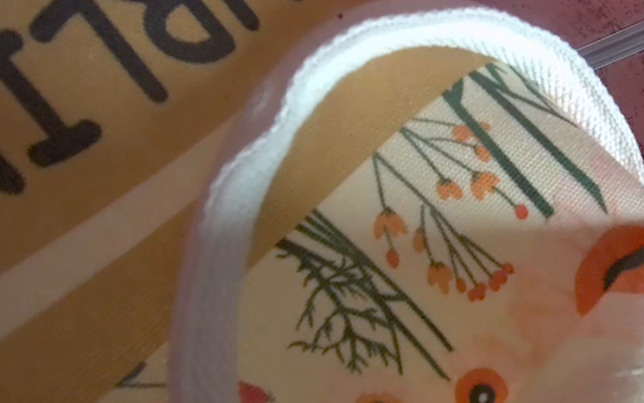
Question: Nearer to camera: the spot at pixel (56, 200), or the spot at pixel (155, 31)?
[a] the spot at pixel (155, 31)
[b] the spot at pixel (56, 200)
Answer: [b] the spot at pixel (56, 200)

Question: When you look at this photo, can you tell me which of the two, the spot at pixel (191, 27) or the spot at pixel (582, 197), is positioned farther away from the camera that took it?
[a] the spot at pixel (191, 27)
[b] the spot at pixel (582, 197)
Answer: [a] the spot at pixel (191, 27)

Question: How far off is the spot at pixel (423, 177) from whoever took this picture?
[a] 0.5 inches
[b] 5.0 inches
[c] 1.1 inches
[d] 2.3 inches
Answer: [b] 5.0 inches

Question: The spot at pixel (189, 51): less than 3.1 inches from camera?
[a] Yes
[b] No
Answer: [b] No

